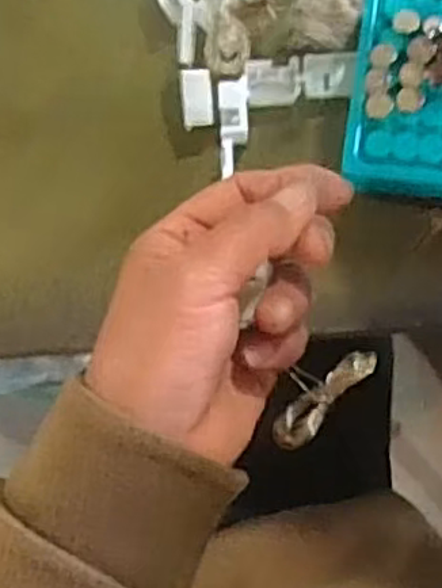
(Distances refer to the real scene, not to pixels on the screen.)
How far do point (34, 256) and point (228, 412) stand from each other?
0.15 m

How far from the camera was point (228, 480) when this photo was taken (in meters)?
0.29

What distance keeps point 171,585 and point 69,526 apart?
1.82 inches

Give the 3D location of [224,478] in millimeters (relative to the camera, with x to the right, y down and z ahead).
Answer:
(1, 64, 287)

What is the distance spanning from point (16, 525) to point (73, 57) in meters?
0.24

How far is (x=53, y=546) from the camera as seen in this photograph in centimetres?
26.7

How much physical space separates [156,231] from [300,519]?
0.25 m

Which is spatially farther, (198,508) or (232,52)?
(232,52)

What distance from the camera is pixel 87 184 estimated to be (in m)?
0.40

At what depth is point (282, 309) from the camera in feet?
0.98

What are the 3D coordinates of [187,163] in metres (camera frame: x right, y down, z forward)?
(-0.015, -0.061, 0.396)

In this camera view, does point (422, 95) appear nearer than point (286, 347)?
No

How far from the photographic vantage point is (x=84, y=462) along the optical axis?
0.27 m

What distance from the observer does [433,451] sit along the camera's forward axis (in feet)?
3.32

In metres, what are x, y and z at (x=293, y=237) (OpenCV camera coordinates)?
(0.026, -0.020, 0.295)

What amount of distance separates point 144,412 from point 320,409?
3.45 inches

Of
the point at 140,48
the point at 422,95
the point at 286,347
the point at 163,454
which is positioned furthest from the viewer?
the point at 140,48

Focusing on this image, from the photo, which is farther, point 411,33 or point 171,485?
point 411,33

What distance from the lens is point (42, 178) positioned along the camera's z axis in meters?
0.41

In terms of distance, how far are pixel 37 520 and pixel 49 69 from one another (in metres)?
0.23

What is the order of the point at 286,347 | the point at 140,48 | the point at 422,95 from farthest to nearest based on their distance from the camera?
the point at 140,48 > the point at 422,95 > the point at 286,347

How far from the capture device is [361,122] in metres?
0.36

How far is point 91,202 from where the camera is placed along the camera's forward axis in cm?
40.0
